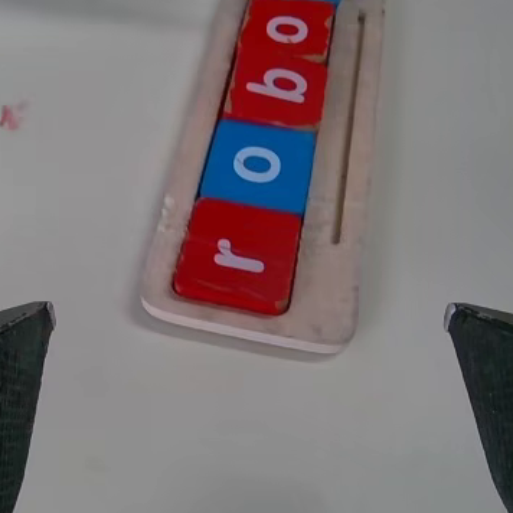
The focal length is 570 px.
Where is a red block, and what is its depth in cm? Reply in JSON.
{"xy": [237, 260], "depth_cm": 15.7}
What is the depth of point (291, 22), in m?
0.200
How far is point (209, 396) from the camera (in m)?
0.145
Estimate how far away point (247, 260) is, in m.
0.157
